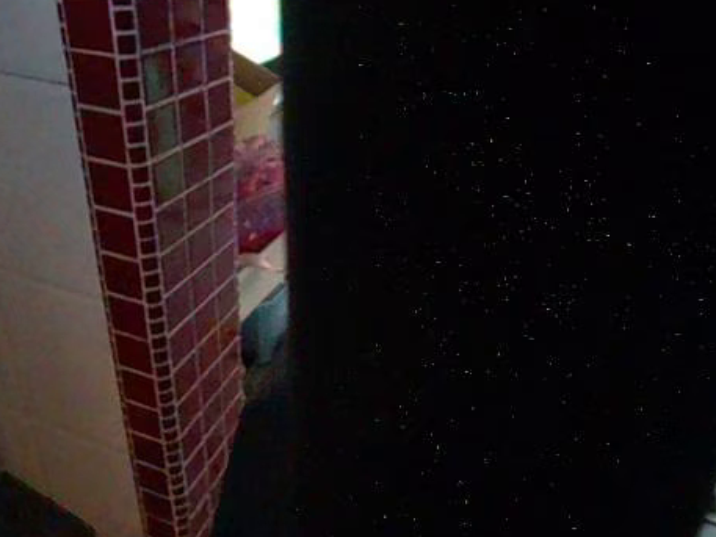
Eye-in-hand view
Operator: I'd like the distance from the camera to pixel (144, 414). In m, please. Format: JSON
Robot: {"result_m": 0.741}
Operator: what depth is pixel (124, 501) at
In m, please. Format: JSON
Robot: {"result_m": 0.871}
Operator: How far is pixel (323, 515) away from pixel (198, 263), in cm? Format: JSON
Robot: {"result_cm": 67.8}
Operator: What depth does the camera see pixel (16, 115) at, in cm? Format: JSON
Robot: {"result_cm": 57.8}
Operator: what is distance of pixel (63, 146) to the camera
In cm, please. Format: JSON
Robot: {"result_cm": 57.4}
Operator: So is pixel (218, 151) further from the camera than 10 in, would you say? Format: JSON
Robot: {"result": true}
